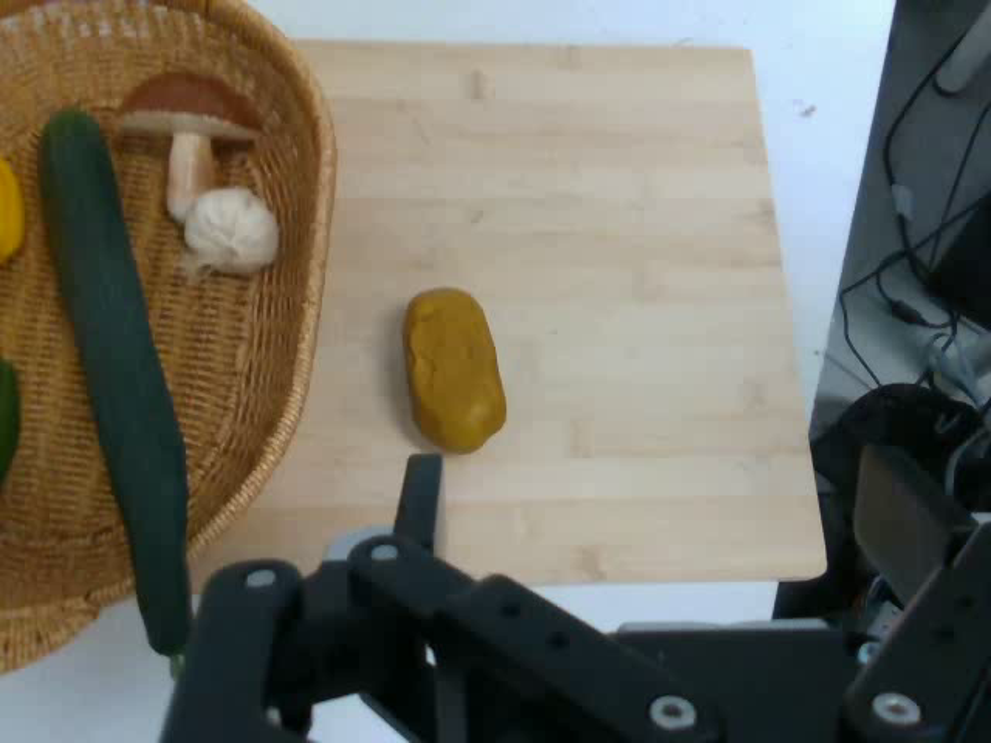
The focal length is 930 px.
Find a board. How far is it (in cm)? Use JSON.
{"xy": [651, 310], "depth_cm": 56.9}
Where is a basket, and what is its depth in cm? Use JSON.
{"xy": [304, 231], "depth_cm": 53.2}
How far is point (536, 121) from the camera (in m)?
0.61
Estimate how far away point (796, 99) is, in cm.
63.3
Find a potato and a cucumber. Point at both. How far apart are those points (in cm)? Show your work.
Potato: at (452, 372), depth ≈ 49.3 cm
Cucumber: at (115, 372), depth ≈ 45.9 cm
Offset in the image plane ≈ 16.2 cm
Depth offset = 49.3 - 45.9 = 3.4 cm
Distance = sqrt(offset in the image plane^2 + depth offset^2) = sqrt(16.2^2 + 3.4^2) = 16.6 cm
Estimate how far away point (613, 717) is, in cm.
9.3
